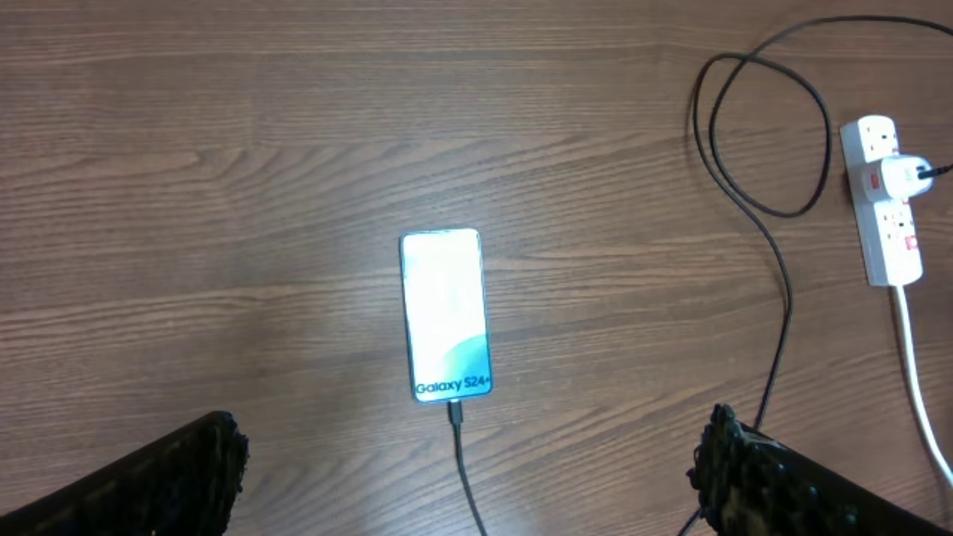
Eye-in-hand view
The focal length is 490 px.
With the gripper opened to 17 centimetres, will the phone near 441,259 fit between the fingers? yes
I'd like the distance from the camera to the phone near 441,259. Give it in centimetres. Estimated at 45.6 centimetres.
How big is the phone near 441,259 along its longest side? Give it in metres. I'd guess 0.155 metres.
